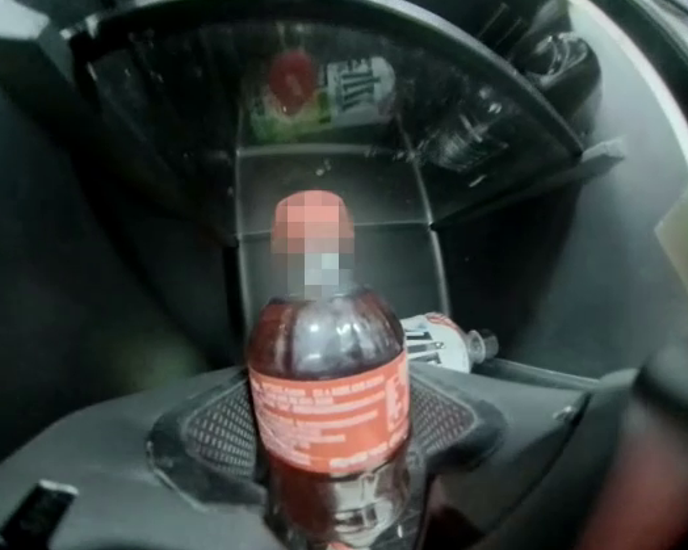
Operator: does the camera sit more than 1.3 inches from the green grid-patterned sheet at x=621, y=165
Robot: no green grid-patterned sheet in this image
Operator: If I'm looking through this camera, how far away is the surface at x=293, y=150? Write numbers in words.
Robot: eleven inches
Operator: For this photo, is the surface at x=493, y=211 or the bottle at x=328, y=406 closer to the camera?
Robot: the bottle at x=328, y=406
Operator: Estimate the camera's range to the surface at x=458, y=146. Write numbers in words.
Robot: eight inches
